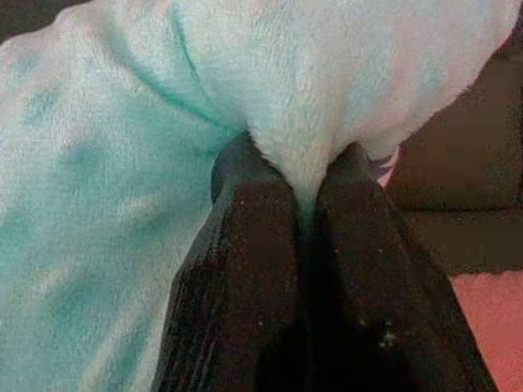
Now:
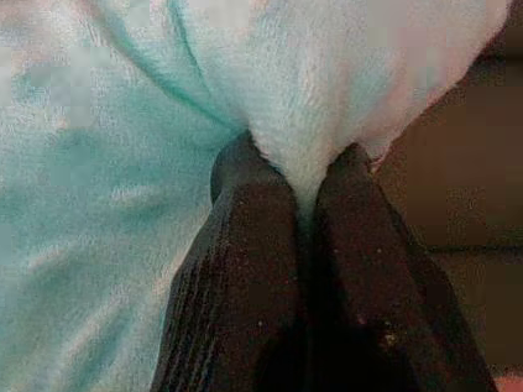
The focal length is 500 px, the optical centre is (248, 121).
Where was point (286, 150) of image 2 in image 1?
moved
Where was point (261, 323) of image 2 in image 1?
on the gripper
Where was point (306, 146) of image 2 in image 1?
moved
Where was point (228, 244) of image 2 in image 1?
on the gripper
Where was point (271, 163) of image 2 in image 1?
on the gripper
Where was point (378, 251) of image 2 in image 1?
on the gripper
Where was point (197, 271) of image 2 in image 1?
on the gripper
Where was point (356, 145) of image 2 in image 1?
on the gripper
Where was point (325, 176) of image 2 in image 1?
on the gripper
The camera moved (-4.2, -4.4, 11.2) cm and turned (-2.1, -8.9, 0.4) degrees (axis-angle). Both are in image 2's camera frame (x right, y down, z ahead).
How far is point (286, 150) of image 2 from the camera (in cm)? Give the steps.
In image 1: it moved, so can't triangulate
Depth by eye ≈ 8.0 cm
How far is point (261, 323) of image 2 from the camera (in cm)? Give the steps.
In image 1: it moves with the camera, so can't triangulate
Depth by eye ≈ 5.6 cm
